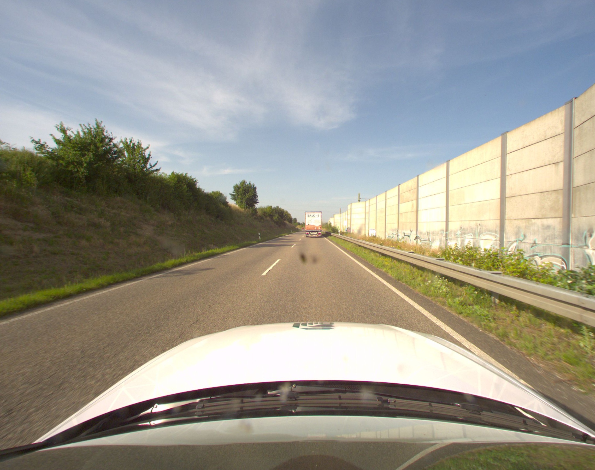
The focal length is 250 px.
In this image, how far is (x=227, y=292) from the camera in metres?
6.29

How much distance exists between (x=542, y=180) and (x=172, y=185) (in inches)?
1035

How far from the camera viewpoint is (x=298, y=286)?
681cm

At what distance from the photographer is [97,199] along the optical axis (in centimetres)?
1656

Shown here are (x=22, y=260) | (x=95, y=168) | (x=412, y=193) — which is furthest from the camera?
(x=412, y=193)

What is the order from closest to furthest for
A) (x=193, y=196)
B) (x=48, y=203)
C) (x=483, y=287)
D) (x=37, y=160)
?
1. (x=483, y=287)
2. (x=48, y=203)
3. (x=37, y=160)
4. (x=193, y=196)

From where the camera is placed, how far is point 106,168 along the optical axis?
1678 centimetres

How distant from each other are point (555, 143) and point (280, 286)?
11266 millimetres

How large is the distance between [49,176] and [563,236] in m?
23.2

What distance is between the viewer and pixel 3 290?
7.28m

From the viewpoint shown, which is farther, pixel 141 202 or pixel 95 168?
pixel 141 202

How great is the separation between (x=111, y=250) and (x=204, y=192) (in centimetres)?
2200

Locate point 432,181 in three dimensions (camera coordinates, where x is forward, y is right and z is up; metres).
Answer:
(18.56, 10.28, 4.03)

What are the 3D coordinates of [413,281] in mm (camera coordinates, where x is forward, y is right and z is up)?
(6615, 3085, -1206)

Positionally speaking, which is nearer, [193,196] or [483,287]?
[483,287]

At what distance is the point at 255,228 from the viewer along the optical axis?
48423 millimetres

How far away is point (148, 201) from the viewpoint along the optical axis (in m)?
21.3

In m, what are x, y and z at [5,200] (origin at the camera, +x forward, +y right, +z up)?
(10.76, -11.70, 1.39)

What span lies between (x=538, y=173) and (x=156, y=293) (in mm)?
13931

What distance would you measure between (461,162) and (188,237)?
20.3 m

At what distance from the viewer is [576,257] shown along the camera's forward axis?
7925mm

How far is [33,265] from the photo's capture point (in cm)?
879
